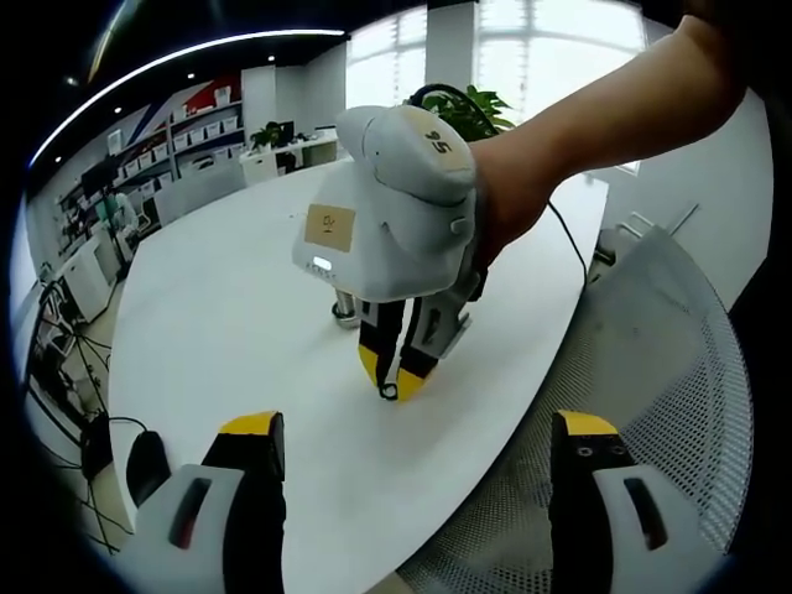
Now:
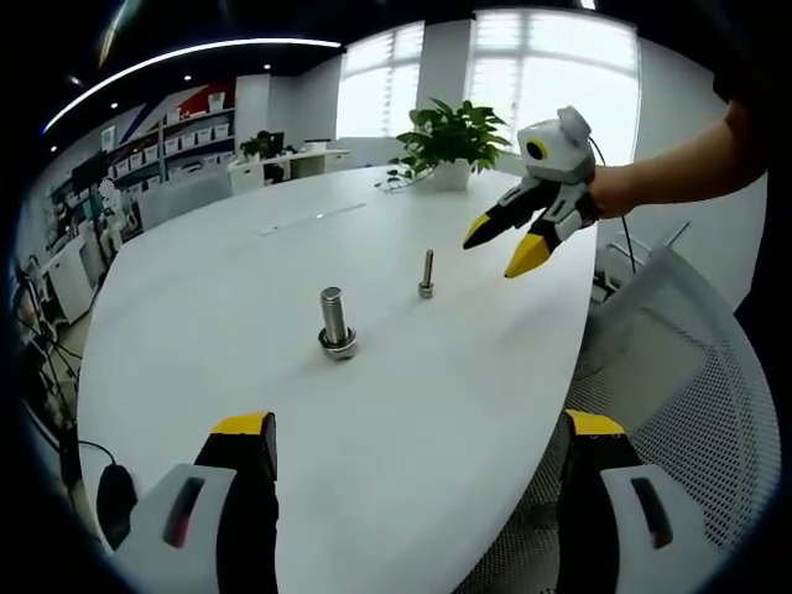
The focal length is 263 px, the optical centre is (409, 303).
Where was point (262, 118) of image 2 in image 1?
[271, 108]
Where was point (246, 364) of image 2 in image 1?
[269, 336]
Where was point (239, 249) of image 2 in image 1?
[257, 238]
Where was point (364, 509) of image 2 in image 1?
[364, 452]
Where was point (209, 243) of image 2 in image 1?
[228, 233]
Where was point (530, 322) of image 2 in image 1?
[523, 296]
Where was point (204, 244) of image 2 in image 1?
[224, 235]
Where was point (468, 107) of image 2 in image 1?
[473, 91]
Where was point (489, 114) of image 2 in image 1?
[493, 98]
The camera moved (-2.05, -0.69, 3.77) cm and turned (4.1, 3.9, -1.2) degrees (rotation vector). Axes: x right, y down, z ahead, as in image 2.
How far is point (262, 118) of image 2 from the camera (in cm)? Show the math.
In image 1: (271, 108)
Lens distortion: too large to triangulate
Estimated depth ≈ 321.2 cm
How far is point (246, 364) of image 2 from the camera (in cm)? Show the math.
In image 1: (269, 336)
Lens distortion: too large to triangulate
Estimated depth ≈ 22.0 cm
